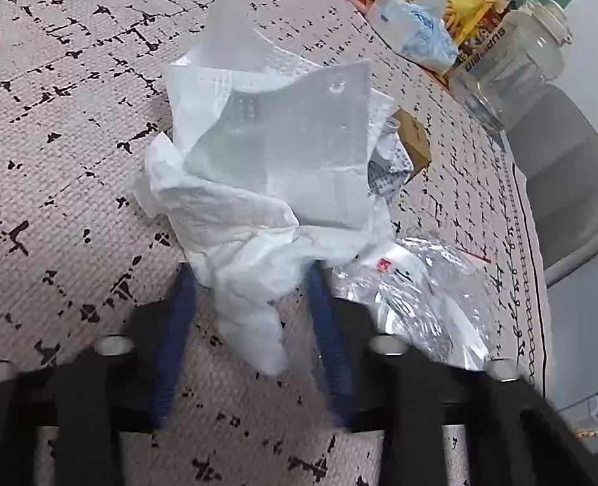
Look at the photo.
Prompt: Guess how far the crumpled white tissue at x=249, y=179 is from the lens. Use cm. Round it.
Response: Approximately 12cm.

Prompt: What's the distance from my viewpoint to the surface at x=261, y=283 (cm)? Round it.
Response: Approximately 12cm.

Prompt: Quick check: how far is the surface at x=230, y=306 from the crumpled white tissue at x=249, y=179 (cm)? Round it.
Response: Approximately 4cm.

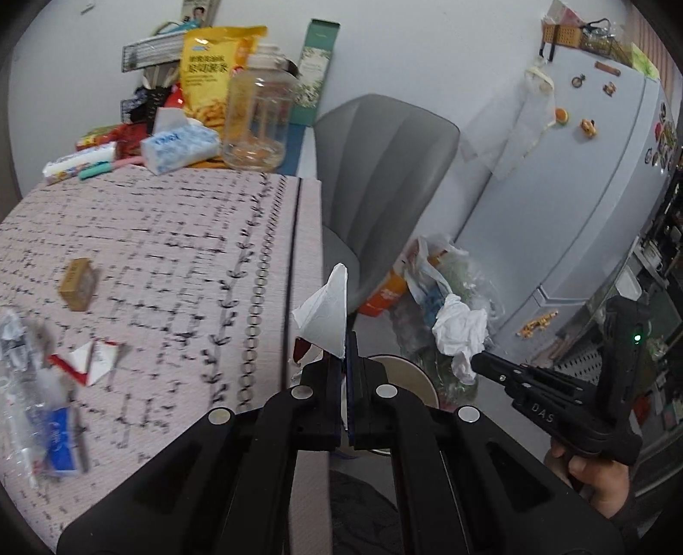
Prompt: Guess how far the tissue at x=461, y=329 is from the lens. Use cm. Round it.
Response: Approximately 24cm.

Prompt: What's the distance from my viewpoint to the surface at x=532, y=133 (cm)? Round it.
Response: Approximately 60cm.

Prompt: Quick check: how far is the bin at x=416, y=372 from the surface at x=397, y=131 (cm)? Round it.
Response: Approximately 64cm.

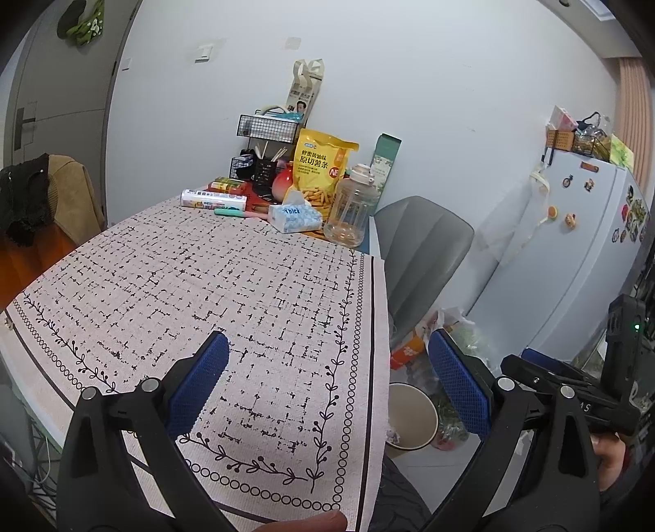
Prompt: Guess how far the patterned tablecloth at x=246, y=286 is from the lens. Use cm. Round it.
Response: Approximately 45cm.

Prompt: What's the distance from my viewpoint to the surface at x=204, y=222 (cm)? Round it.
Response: Approximately 61cm.

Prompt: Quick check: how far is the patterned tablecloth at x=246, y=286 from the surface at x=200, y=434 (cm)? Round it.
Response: Approximately 28cm.

